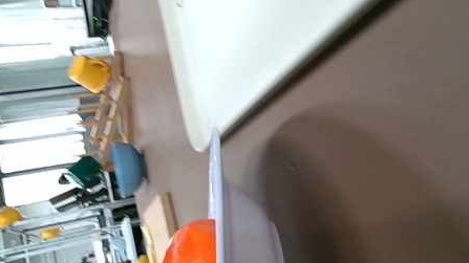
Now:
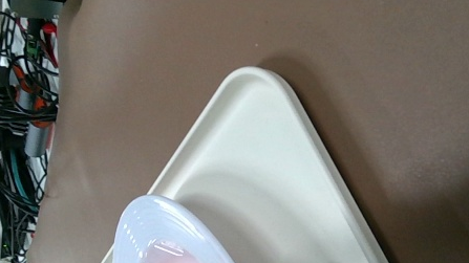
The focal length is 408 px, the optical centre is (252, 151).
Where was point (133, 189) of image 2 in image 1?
out of view
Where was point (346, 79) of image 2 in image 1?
out of view
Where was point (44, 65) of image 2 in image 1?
out of view
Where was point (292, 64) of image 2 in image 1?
out of view
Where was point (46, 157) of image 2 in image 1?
out of view
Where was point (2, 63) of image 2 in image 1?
out of view
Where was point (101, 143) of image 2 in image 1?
out of view
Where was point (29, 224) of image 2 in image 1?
out of view
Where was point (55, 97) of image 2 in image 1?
out of view
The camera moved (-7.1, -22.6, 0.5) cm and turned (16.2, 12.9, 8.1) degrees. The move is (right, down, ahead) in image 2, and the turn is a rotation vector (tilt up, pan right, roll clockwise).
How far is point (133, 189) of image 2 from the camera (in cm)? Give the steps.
In image 1: out of view, so can't triangulate
Depth ≈ 37.0 cm
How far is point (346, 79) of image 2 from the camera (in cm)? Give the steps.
In image 1: out of view, so can't triangulate
Depth ≈ 16.7 cm
